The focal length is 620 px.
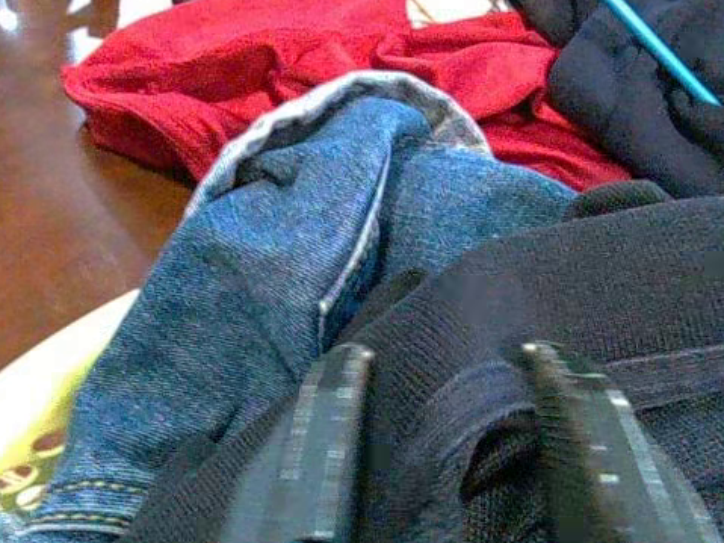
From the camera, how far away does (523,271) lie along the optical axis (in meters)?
0.118

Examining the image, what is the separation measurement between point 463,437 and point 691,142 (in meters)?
0.230

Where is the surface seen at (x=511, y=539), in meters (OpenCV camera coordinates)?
(0.022, 0.040, 0.091)

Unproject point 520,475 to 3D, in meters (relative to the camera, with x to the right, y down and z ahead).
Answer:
(0.025, 0.032, 0.094)

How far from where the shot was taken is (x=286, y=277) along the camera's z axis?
15.8 cm

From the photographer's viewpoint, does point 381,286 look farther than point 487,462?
Yes

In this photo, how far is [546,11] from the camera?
11.61 inches

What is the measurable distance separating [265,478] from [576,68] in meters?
0.253

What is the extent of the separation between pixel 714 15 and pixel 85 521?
0.293m

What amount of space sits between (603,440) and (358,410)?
32 mm

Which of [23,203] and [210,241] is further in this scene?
[23,203]

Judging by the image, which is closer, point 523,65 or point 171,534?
point 171,534

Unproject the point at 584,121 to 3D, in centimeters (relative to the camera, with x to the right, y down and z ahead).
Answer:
(10.1, -6.8, 27.0)

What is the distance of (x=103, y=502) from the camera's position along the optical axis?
0.143 meters

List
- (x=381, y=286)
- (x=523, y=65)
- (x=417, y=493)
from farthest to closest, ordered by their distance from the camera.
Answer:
1. (x=523, y=65)
2. (x=381, y=286)
3. (x=417, y=493)

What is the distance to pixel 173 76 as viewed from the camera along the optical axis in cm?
28.3

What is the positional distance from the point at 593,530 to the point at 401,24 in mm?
273

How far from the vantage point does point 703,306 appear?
0.358ft

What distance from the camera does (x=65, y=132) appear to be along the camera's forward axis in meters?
0.302

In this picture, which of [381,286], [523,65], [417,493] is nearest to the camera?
[417,493]

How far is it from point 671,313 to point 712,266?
13 mm

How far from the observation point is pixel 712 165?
0.259m

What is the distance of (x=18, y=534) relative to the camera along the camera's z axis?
0.451ft
